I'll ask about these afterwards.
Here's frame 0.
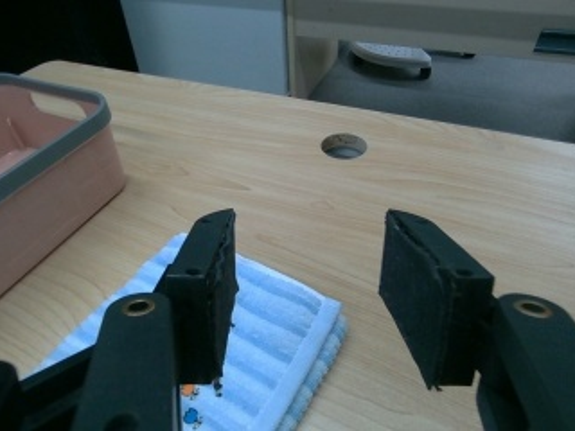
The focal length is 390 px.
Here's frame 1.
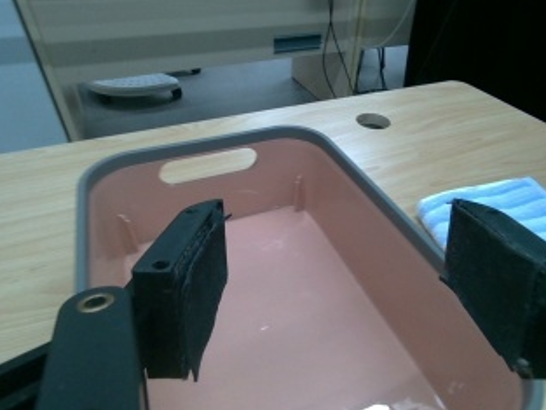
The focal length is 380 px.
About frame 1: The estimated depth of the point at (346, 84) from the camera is 169.4 centimetres.
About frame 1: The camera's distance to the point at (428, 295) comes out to 22.7 centimetres.
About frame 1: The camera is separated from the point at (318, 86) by 191.9 centimetres.
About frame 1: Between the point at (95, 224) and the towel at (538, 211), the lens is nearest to the point at (95, 224).
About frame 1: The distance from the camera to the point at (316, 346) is 26.4 centimetres.
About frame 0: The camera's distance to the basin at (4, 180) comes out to 26.4 centimetres.
